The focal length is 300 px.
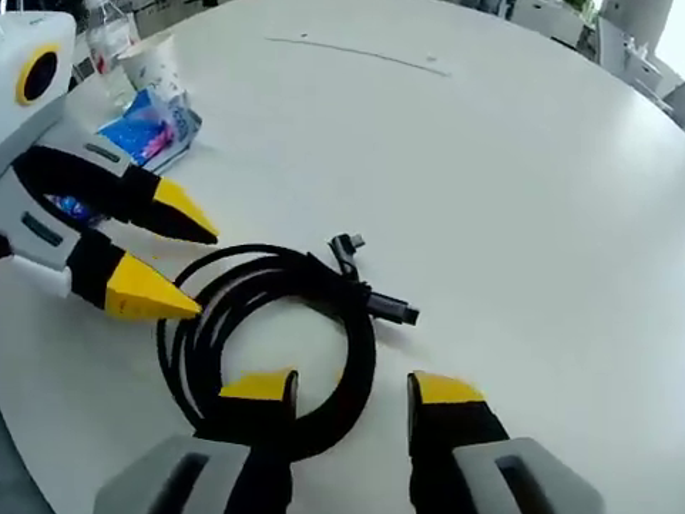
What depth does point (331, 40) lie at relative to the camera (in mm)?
355

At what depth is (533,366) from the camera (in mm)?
136

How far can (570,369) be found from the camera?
0.432 feet

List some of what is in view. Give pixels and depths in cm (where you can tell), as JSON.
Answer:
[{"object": "water bottle", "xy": [106, 20]}, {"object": "cable", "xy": [264, 343]}, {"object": "paper cup", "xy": [154, 63], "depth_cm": 21.8}]

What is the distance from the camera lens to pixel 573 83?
13.70 inches

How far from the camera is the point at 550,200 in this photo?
19.8cm

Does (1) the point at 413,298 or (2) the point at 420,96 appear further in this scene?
(2) the point at 420,96

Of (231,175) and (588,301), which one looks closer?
(588,301)

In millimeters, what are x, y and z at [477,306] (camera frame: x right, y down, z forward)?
(76, 29, 156)

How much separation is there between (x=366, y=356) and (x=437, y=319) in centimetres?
4.6

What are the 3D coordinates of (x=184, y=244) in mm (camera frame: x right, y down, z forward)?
(-103, -7, 177)

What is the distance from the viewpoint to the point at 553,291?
0.519ft

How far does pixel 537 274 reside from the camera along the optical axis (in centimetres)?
16.5

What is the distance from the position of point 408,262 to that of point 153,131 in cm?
24.8

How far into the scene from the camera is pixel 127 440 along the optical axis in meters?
0.112

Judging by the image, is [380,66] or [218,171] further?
[380,66]

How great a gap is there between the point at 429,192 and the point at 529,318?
107mm

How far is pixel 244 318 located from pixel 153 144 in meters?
0.184
